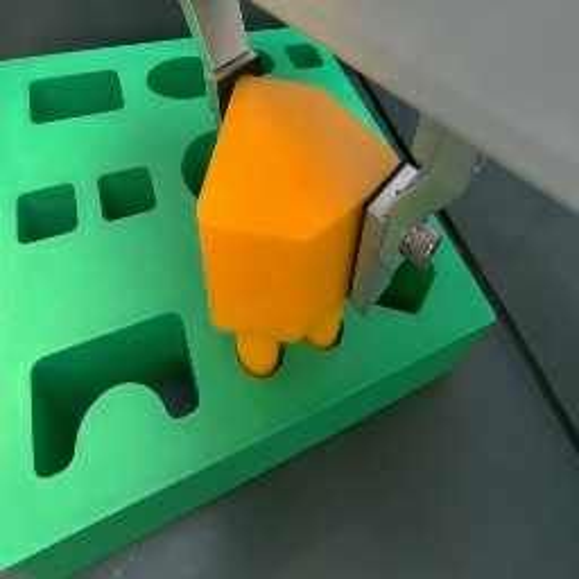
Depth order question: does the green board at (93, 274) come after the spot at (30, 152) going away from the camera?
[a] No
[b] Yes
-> [a] No
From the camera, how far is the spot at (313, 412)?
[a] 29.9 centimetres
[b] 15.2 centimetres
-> [b] 15.2 centimetres
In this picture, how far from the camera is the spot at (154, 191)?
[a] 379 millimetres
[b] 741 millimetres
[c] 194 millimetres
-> [c] 194 millimetres
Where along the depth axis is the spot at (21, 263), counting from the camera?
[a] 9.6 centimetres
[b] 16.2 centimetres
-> [b] 16.2 centimetres
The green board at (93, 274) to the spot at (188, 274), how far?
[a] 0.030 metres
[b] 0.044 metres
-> [b] 0.044 metres
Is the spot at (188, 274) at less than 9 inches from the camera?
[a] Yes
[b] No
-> [a] Yes
